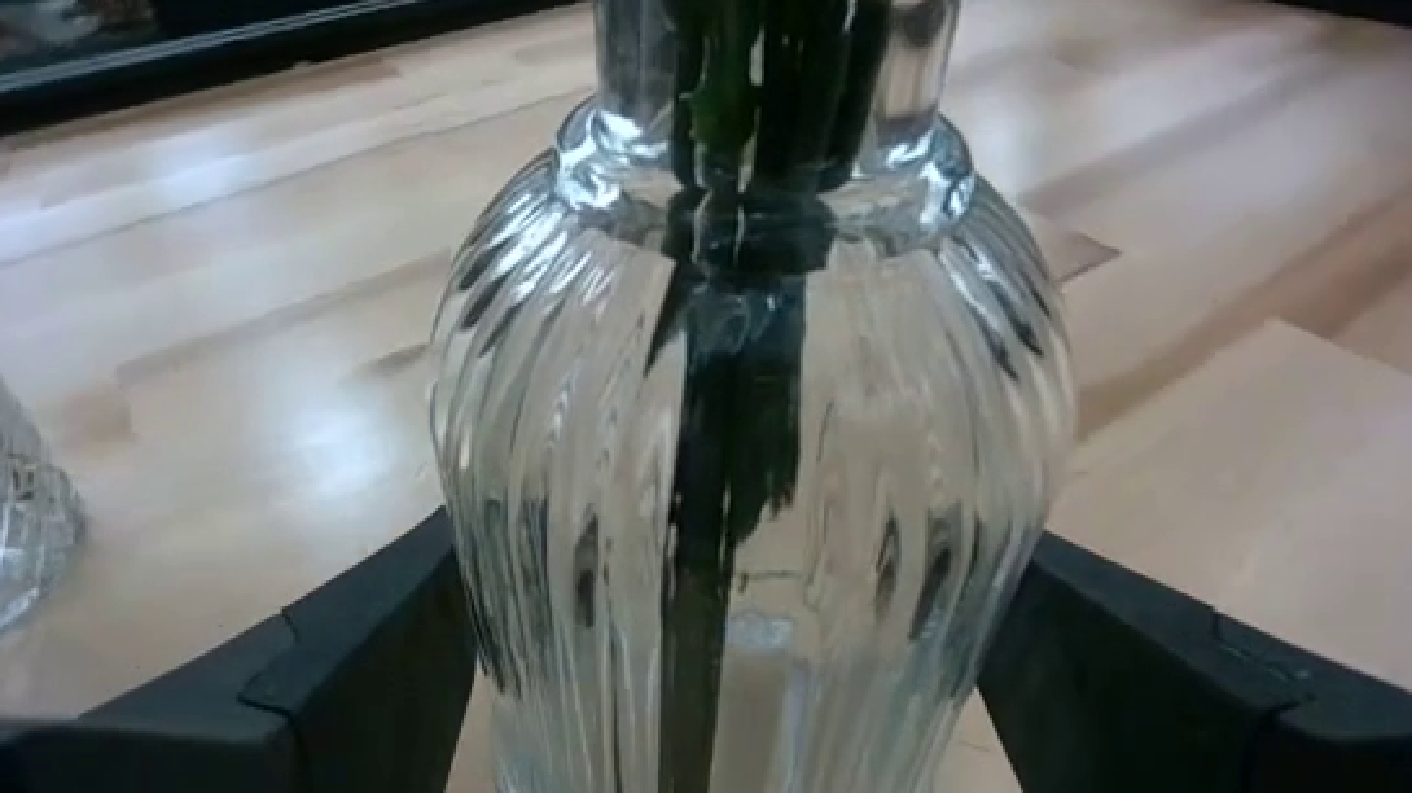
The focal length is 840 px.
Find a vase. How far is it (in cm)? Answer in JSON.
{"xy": [755, 405], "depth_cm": 6.8}
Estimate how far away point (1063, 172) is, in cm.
26.3
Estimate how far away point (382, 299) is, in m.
0.23
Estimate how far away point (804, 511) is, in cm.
7.1
